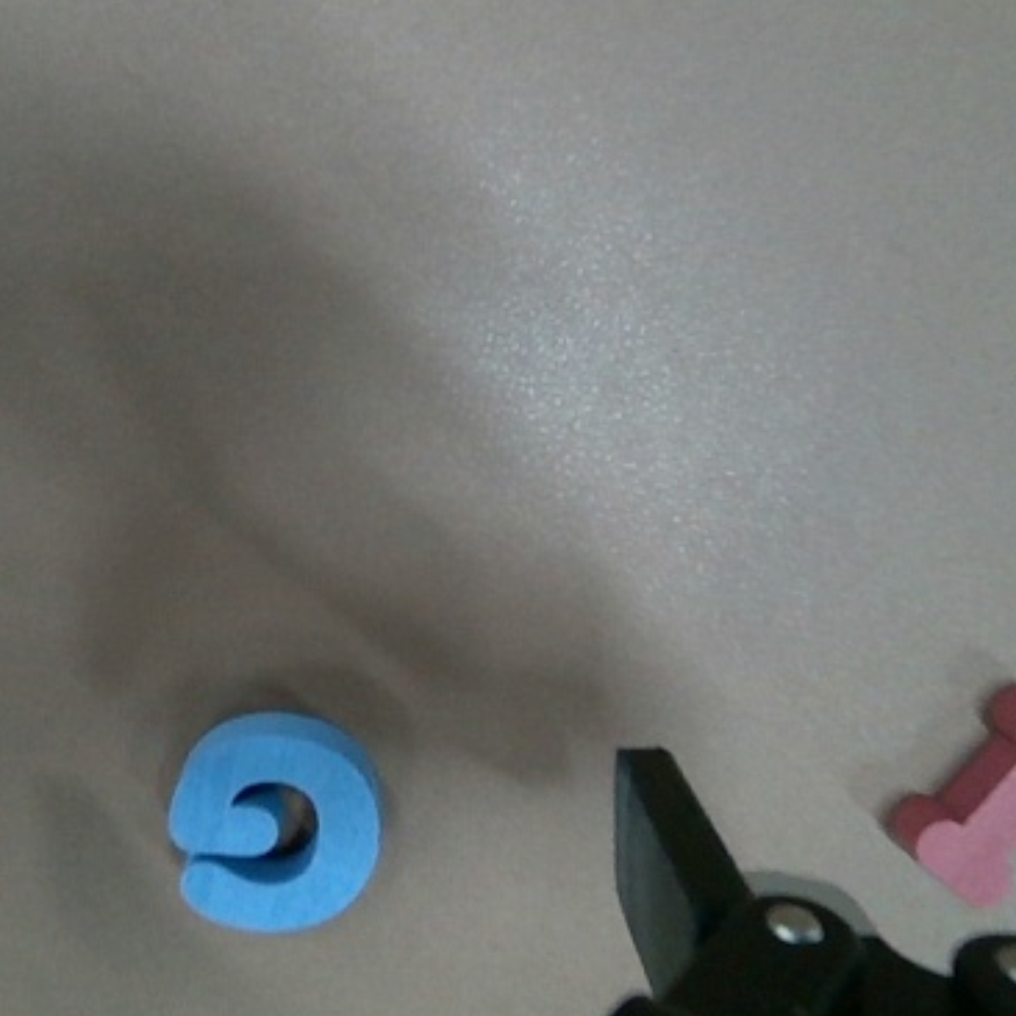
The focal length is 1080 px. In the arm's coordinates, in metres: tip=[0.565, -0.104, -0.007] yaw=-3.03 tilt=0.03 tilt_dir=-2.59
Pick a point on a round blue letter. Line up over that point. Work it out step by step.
Round blue letter: at (276, 823)
Where the gripper would land: (301, 769)
Offset right in the image ≈ -0.004 m
Offset up in the image ≈ -0.006 m
Image right, in the arm's axes = (cos(yaw), sin(yaw)) = (cos(-3.03), sin(-3.03)) = (-0.994, -0.111)
Image up, in the arm's axes = (-sin(yaw), cos(yaw)) = (0.111, -0.994)
Move = offset right · image right + offset up · image up = -0.004 · (-0.994, -0.111) + (-0.006) · (0.111, -0.994) = (0.003, 0.006) m
Target = tip + move = (0.565, -0.104) + (0.003, 0.006) = (0.568, -0.098) m
Length of the move = √(0.003² + 0.006²) = 0.007 m
Lined up before the move (within 0.02 m)? 0.007 < 0.02, so yes
